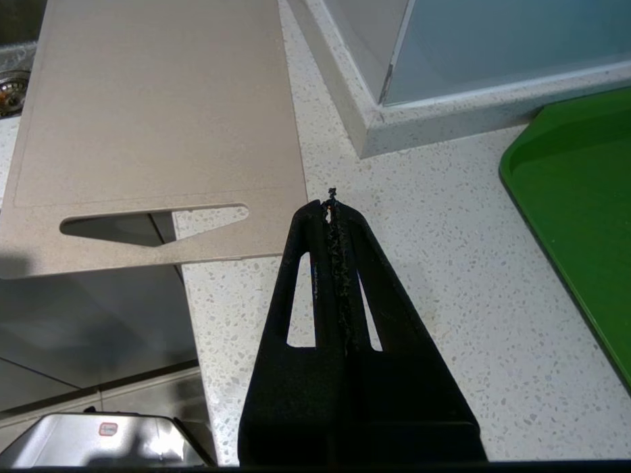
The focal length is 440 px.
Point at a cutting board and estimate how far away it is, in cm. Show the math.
Position in the image: (157, 134)
Edges: (18, 132), (296, 132)
Size in the image = 296 - 18 = 278 px
Real size ≈ 25.0 cm
Distance = focal length × real size / size in the image = 440 × 25.0 / 278 = 39.6 cm
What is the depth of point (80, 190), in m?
0.357
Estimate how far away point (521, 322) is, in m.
0.314
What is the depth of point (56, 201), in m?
0.350
